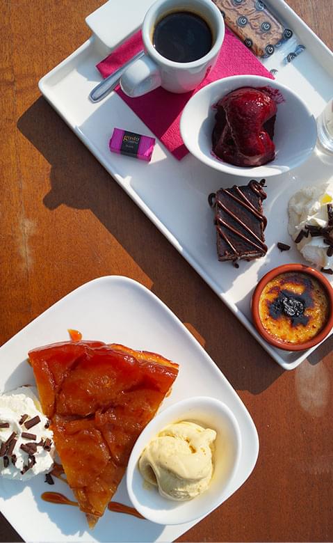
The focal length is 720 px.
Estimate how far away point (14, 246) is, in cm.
57.8
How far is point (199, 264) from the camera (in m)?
0.571
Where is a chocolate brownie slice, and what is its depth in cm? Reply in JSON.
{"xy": [240, 221], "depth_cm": 55.3}
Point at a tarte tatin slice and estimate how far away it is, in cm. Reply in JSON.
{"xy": [98, 411], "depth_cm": 53.6}
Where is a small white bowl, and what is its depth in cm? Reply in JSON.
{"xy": [284, 135], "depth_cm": 54.4}
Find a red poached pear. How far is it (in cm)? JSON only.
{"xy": [245, 127], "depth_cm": 52.7}
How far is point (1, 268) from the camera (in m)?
0.577
